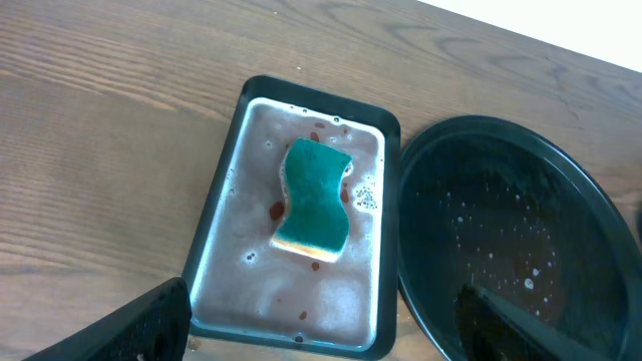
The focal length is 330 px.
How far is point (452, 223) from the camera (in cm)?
39.4
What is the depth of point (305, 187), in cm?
33.3
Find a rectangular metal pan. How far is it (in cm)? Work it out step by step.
Position in the image: (216, 251)
Endpoints: (206, 202), (396, 229)
Apparent size = sqrt((396 - 206)^2 + (229 - 202)^2) = 192 px
Physical size ≈ 19.3 cm
Distance from the camera = focal length * physical size / apparent size = 330 * 19.3 / 192 = 33.2 cm
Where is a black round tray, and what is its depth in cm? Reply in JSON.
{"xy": [587, 216], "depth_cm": 45.9}
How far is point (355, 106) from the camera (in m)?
0.394
